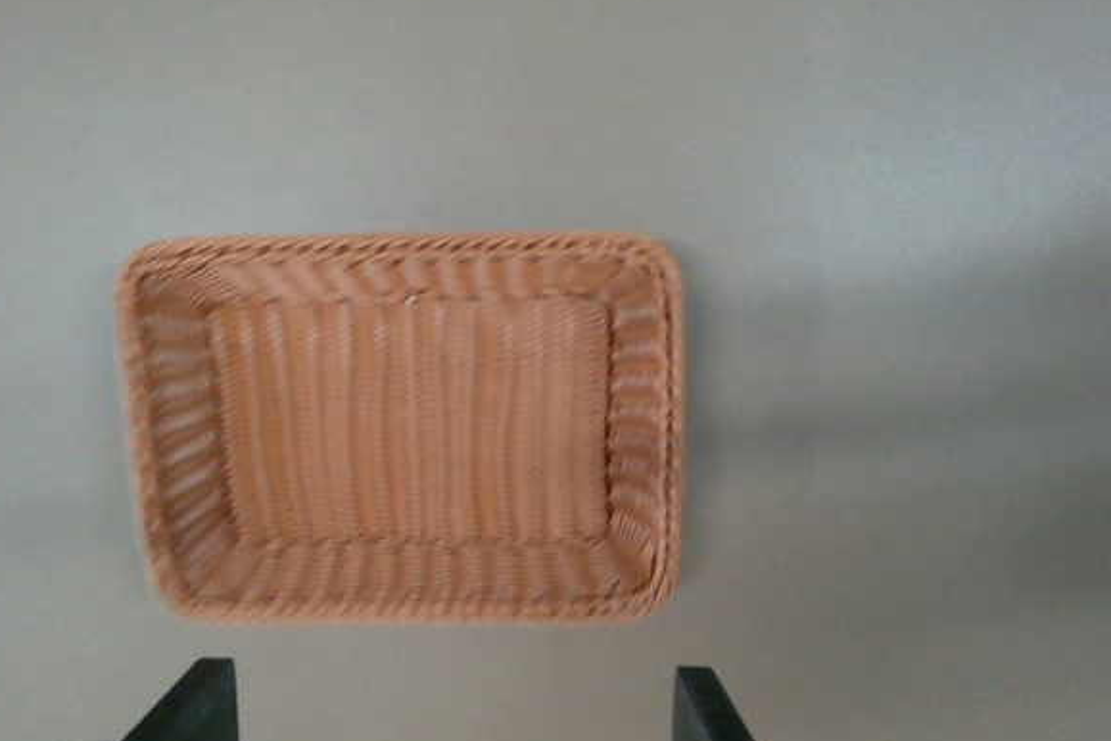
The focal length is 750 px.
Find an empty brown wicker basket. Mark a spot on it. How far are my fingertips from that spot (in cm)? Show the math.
Where the fingertips would meet: at (456, 706), depth ≈ 16.4 cm
Empty brown wicker basket: at (401, 252), depth ≈ 44.3 cm
Forward = object depth − fingertip depth = 44.3 − 16.4 = 27.9 cm
Right of the fingertips ≈ -5.0 cm
Down from the fingertips ≈ -16.5 cm
Straight-line distance = √(forward² + right² + down²) = √(27.9² + (-5.0)² + (-16.5)²) = 32.8 cm
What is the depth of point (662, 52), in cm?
48.1
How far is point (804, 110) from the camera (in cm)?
48.7
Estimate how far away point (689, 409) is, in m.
0.521
